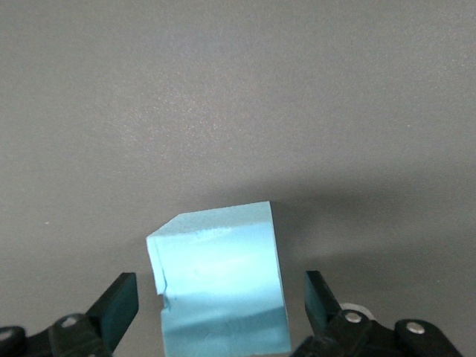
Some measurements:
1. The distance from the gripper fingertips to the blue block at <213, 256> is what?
The blue block at <213, 256> is 5.2 centimetres away.
